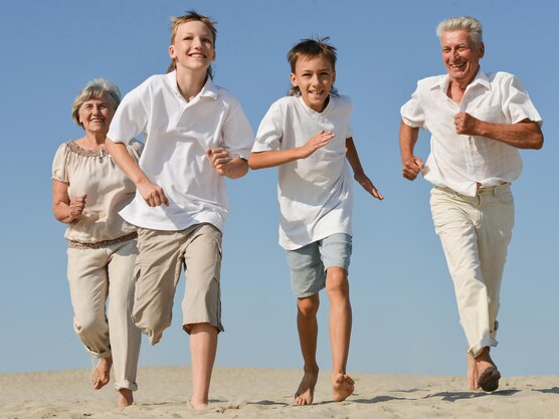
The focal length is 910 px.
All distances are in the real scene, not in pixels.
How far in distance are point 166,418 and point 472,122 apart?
3.17 m

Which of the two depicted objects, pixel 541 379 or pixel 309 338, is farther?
pixel 541 379

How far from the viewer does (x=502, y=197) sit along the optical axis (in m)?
7.50

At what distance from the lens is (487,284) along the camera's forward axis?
7649 mm

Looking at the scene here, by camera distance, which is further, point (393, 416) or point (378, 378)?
point (378, 378)

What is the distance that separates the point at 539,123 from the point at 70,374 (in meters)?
16.6

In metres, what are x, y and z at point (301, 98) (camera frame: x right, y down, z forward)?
(0.17, -0.87, 7.19)

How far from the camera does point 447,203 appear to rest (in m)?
7.50

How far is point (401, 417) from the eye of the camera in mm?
6031

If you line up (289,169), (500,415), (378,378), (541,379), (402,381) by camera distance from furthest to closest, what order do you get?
(378,378)
(402,381)
(541,379)
(289,169)
(500,415)

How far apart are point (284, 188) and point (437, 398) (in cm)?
211

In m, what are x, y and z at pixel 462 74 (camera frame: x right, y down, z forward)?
(1.46, -1.08, 7.32)

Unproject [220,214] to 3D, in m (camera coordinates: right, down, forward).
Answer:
(-0.42, 0.04, 6.53)

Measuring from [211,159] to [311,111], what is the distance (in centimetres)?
117

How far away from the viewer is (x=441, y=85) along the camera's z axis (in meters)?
7.47

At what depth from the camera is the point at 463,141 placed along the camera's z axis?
741 centimetres

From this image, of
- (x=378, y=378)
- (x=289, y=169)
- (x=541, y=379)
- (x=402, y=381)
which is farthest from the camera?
(x=378, y=378)

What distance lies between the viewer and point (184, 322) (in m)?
6.32

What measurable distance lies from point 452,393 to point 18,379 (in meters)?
15.4

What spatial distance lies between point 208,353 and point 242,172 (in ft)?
4.25

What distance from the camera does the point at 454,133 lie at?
7.44m

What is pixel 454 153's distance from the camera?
7.45 m
